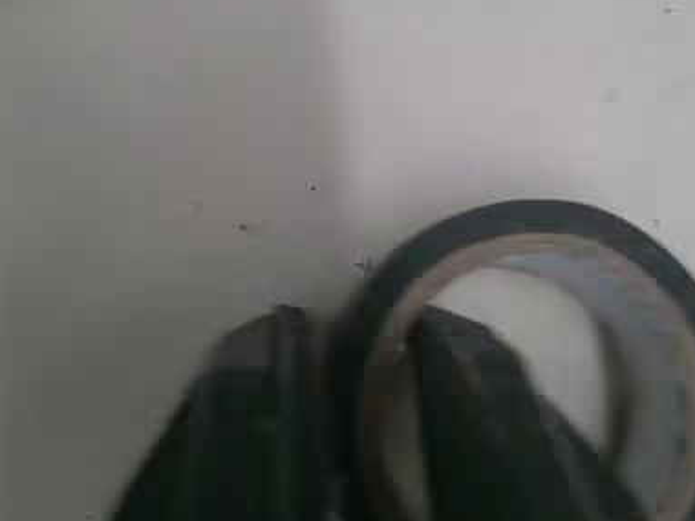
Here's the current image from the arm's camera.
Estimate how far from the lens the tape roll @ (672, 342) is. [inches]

3.7 in

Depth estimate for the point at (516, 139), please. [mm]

106 mm

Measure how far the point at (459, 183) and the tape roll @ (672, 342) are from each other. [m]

0.035 m

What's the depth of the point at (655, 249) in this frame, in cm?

9.5 cm

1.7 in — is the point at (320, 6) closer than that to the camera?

No

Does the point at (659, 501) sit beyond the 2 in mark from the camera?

Yes

